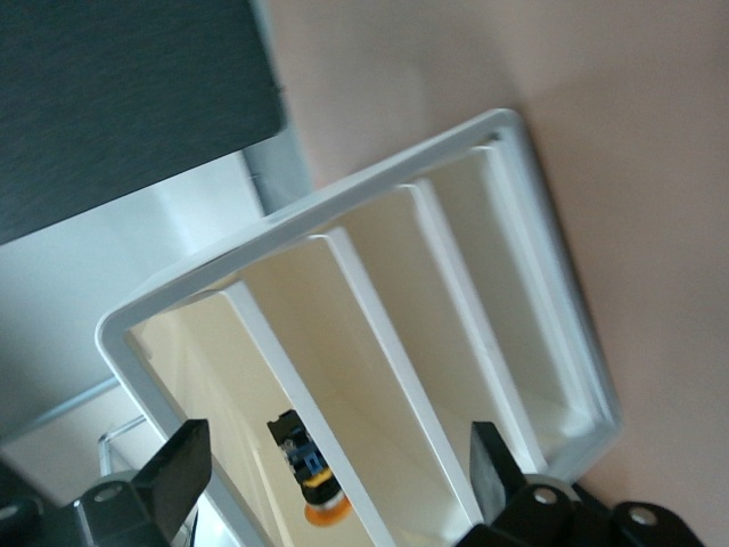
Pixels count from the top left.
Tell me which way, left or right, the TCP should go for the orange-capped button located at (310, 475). left
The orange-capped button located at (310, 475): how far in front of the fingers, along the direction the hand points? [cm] 12.1
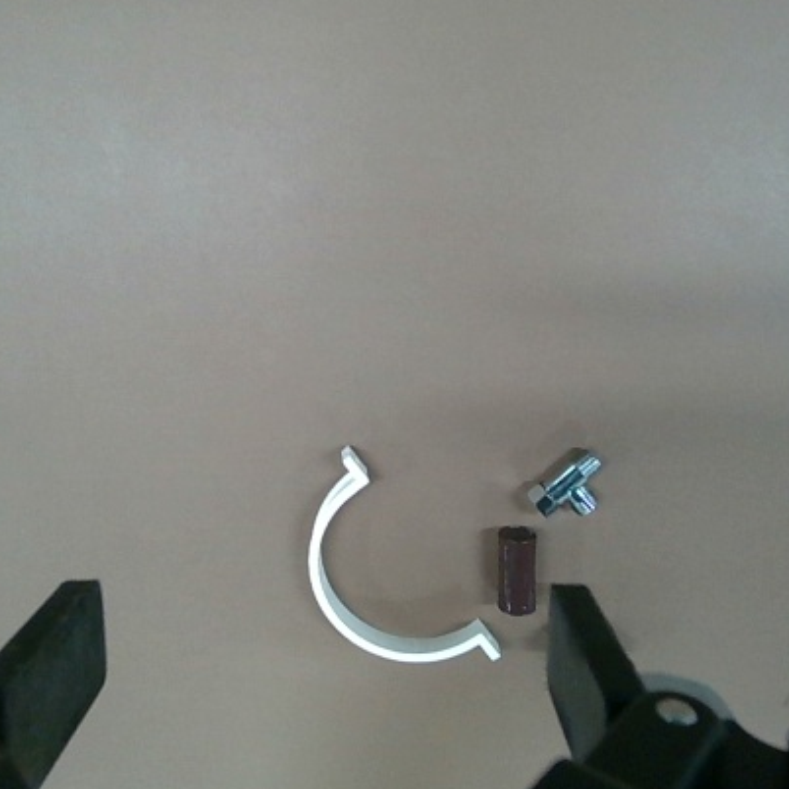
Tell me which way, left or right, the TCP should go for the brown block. right
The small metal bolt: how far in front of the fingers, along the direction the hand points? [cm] 40.0
